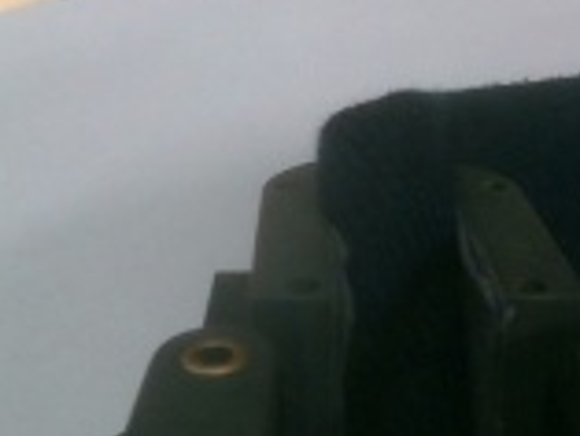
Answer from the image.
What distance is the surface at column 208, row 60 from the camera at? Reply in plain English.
In camera coordinates, the surface at column 208, row 60 has a depth of 8.2 in.
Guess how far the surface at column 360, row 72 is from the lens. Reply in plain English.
The surface at column 360, row 72 sits 8.5 in from the camera.
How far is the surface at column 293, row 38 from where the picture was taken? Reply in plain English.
The surface at column 293, row 38 appears at a camera distance of 8.6 in.
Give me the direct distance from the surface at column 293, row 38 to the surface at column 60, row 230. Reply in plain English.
Straight-line distance, the surface at column 293, row 38 to the surface at column 60, row 230: 3.4 in.
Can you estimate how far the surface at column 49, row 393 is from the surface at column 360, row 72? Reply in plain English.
Measured point to point, the surface at column 360, row 72 and the surface at column 49, row 393 are 4.6 in apart.
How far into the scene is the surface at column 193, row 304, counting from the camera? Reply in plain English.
Relative to the camera, the surface at column 193, row 304 sits at a depth of 6.5 in.
